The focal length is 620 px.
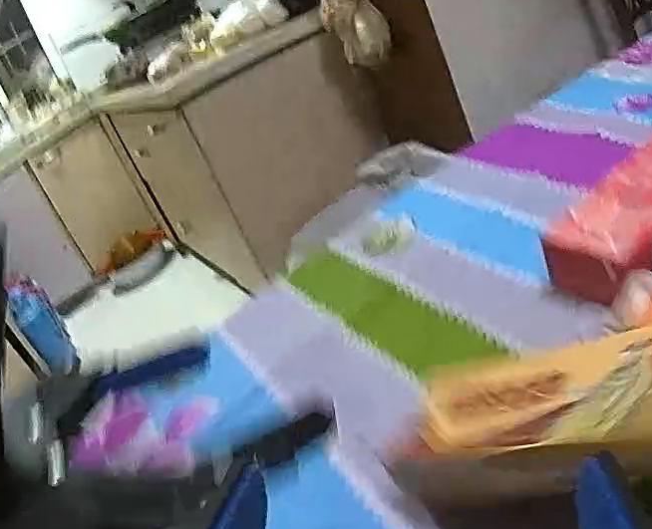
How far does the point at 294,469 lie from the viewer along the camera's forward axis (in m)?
0.302

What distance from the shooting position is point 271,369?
15.11 inches

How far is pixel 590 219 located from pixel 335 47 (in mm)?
1420

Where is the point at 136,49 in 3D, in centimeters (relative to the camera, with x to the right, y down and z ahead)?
(-68.9, -76.3, 201.1)

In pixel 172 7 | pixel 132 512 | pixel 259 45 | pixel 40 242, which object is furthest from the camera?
pixel 40 242

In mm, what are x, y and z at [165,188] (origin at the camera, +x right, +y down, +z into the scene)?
(-568, -271, 2107)

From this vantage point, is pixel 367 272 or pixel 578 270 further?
pixel 367 272

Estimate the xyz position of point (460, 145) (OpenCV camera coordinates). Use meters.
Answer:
(0.348, -0.319, 1.581)

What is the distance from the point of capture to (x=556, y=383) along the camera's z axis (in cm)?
19.9

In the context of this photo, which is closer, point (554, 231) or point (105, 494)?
point (105, 494)

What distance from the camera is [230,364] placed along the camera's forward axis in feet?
1.345

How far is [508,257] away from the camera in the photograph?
0.374 m

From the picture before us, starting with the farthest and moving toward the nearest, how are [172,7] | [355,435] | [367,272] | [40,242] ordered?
[40,242] → [172,7] → [367,272] → [355,435]

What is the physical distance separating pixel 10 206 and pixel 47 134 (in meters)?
0.375

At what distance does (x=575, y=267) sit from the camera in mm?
305

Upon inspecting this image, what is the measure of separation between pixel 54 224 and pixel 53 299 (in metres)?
0.369

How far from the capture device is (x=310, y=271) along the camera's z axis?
0.467 metres

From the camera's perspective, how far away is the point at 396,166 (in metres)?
1.602

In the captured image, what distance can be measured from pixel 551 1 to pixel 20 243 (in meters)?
2.488

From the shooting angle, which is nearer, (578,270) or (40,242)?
(578,270)

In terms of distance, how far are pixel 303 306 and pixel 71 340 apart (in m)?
2.342

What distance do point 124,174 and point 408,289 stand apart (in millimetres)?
2719

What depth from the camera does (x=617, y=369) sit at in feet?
0.590
